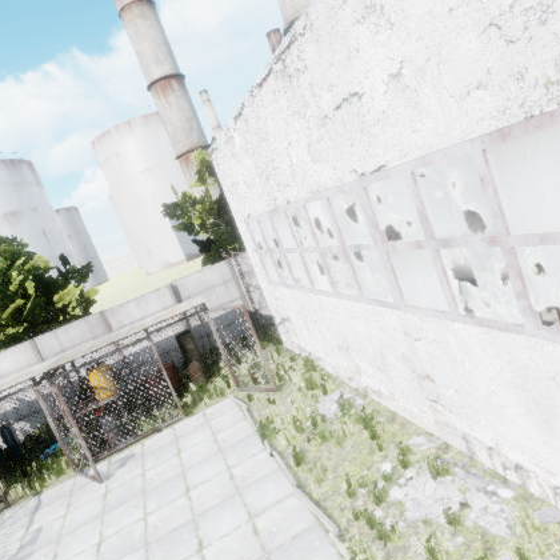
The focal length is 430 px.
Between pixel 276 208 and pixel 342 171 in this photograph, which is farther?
pixel 276 208

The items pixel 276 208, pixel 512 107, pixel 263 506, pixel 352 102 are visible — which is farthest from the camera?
pixel 276 208

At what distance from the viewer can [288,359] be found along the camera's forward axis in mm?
15387

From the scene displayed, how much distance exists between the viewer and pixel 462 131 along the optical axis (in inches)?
192

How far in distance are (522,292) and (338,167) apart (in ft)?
12.6

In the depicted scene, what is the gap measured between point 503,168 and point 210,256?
14958mm

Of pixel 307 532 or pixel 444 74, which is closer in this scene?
pixel 444 74

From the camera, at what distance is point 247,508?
8.48 metres

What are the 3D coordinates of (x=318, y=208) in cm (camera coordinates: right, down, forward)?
(151, -287, 1690)

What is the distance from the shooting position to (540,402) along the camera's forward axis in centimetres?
553

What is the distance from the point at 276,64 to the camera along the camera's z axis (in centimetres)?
818

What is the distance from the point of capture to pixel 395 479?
7.76 meters

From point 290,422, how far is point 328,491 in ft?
9.50

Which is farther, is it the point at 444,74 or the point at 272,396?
the point at 272,396

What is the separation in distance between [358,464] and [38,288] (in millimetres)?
16739

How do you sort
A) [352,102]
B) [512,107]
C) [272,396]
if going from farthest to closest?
[272,396]
[352,102]
[512,107]

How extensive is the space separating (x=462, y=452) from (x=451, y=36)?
673 centimetres

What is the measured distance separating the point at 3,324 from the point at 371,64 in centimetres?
1864

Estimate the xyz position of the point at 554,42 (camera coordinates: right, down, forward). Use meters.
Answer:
(2.35, -2.05, 3.61)

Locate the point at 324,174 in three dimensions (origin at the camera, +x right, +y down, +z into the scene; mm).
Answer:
(869, -2077, 8233)

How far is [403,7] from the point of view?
488 centimetres

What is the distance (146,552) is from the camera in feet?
27.4

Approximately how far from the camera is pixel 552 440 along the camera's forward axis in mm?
5625
